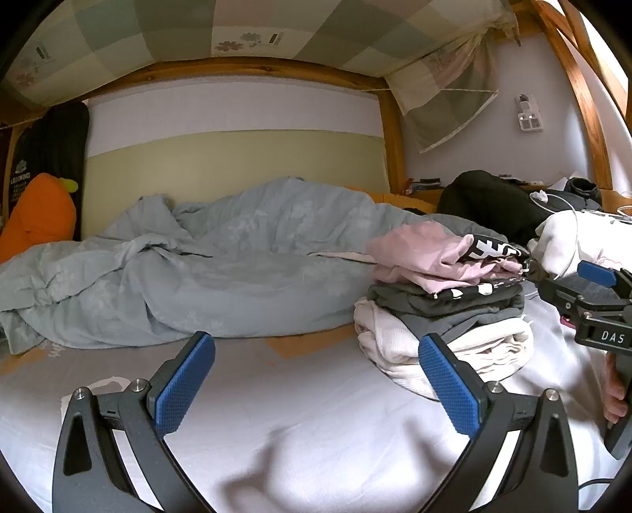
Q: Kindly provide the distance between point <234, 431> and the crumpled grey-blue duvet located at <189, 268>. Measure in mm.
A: 306 mm
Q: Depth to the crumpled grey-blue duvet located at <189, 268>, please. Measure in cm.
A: 39.6 cm
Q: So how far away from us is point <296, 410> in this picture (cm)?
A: 20.2 cm
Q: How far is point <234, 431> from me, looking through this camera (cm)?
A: 17.3 cm
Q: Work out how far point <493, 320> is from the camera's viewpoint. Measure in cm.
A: 20.2 cm
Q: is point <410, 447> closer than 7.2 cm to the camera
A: nope
